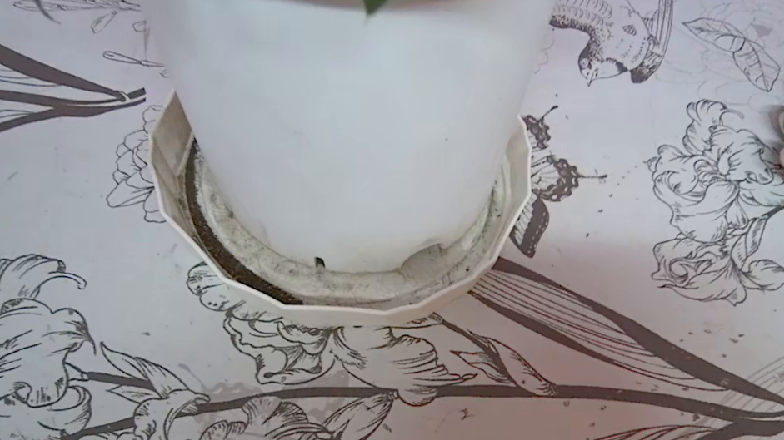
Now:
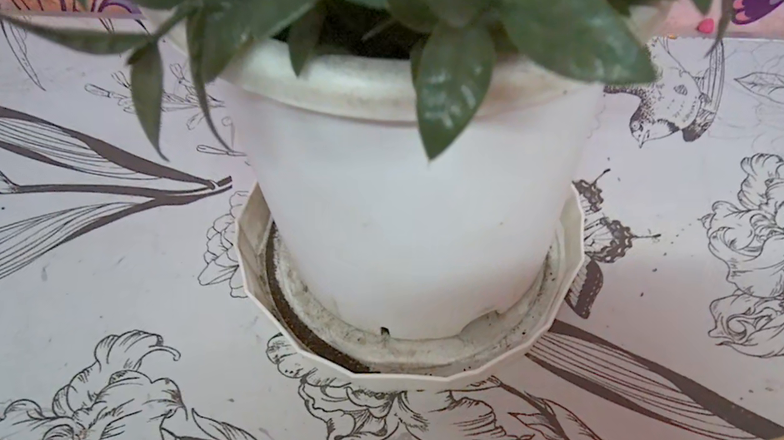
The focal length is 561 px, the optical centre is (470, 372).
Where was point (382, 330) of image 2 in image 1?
[317, 261]
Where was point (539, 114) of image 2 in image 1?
[491, 5]
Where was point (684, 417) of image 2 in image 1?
[627, 358]
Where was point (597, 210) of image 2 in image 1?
[544, 148]
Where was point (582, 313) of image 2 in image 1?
[527, 251]
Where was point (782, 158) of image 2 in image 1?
[726, 106]
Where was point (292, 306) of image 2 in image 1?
[216, 233]
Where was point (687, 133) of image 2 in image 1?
[635, 74]
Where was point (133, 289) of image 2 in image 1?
[28, 208]
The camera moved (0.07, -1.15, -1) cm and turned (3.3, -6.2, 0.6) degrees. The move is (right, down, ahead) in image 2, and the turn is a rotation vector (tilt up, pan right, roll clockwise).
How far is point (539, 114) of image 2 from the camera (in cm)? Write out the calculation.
In image 1: (491, 5)
Lens distortion: small, but non-square pixels can throw off triangulation
Depth by eye ≈ 15.8 cm
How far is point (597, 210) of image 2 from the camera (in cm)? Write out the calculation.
In image 1: (544, 148)
Lens distortion: small, but non-square pixels can throw off triangulation
Depth by eye ≈ 30.2 cm
